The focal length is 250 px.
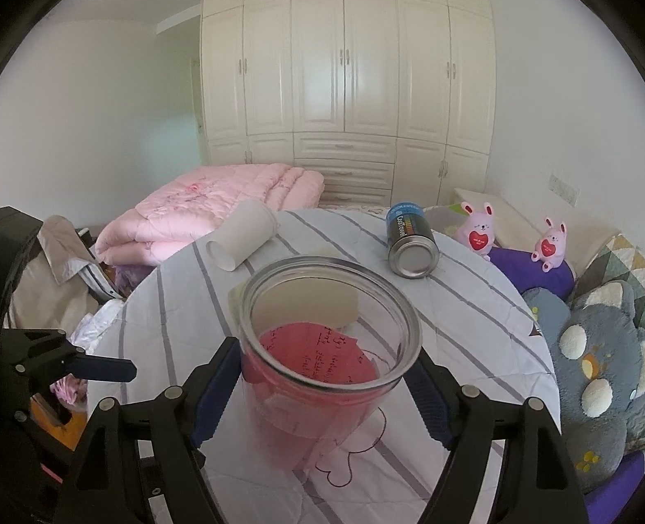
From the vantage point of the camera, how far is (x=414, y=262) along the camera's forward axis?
0.294m

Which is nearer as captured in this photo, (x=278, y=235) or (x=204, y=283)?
(x=204, y=283)

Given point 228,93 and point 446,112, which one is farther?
point 228,93

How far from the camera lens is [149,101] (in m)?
2.001

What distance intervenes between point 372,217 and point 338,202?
5.355 ft

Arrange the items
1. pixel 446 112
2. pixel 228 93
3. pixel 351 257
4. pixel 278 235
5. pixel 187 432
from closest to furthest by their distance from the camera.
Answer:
pixel 187 432 < pixel 351 257 < pixel 278 235 < pixel 446 112 < pixel 228 93

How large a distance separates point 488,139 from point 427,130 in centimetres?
52.5

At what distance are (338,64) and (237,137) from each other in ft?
3.287

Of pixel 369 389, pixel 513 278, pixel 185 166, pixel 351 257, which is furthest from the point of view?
pixel 185 166

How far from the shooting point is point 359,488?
11.7cm

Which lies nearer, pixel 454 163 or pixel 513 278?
pixel 513 278

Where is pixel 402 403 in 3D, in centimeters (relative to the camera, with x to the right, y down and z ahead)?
(6.4, 11.2, 17.2)

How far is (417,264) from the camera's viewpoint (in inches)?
11.58

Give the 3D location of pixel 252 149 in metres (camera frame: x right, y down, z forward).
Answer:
(-0.570, -0.932, 1.896)

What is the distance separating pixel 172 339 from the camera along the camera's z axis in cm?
22.1

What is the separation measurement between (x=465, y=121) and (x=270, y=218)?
1921 millimetres

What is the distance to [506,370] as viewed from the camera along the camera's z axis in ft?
0.601

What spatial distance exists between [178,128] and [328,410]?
366.2 centimetres

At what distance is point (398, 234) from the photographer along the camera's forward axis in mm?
299

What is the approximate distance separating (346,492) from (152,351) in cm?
22.0

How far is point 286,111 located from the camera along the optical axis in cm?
169.5

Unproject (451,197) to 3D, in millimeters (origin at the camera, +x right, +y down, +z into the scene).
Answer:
(1051, -538, 1838)

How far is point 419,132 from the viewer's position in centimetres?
162.7
